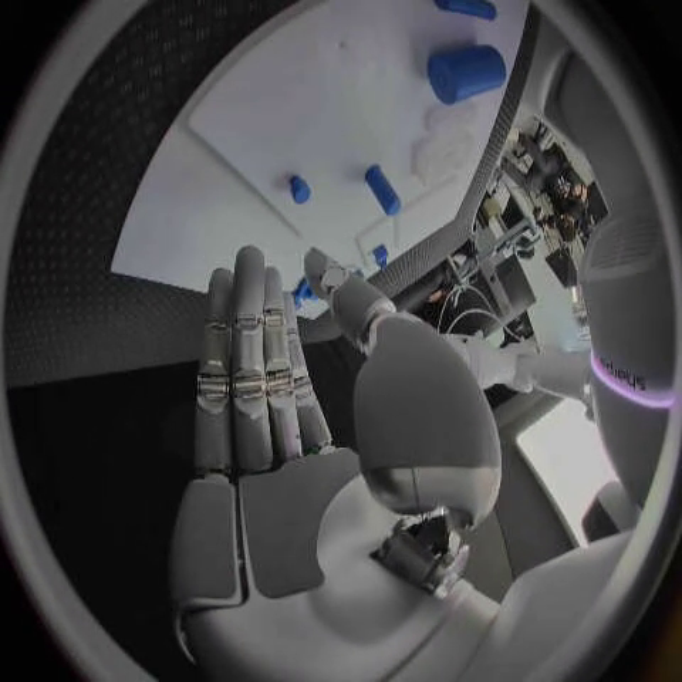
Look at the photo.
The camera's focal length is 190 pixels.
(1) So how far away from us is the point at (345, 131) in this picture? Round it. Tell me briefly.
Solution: 11 cm from the camera.
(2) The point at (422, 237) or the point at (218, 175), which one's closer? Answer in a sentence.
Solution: It's the point at (218, 175).
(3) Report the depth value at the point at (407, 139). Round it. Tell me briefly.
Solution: Around 13 cm.
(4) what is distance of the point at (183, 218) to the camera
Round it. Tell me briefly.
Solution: 10 cm or so.
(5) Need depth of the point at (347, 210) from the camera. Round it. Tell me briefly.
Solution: Roughly 18 cm.
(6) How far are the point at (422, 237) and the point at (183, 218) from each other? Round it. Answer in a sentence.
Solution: They're about 40 cm apart.
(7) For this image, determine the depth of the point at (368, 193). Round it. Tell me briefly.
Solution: Estimated at 17 cm.
